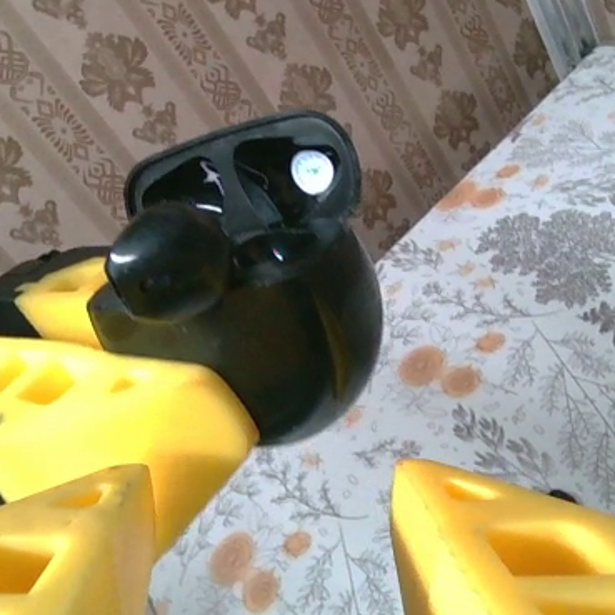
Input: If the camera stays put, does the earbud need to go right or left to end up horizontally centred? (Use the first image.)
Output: Right.
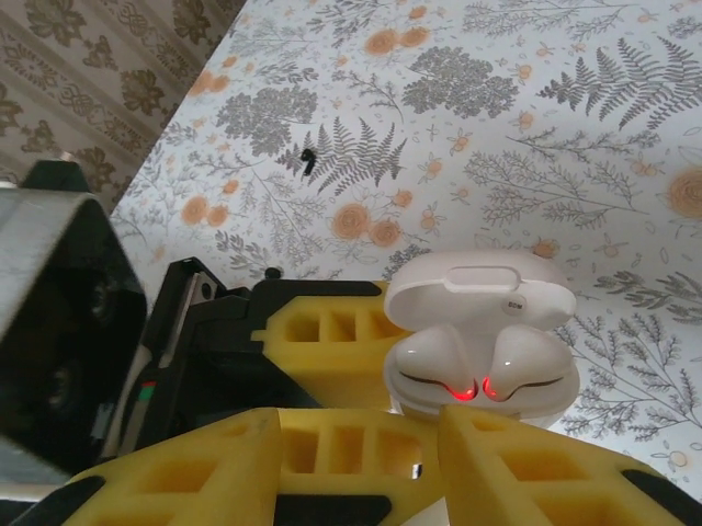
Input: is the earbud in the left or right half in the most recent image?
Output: Right.
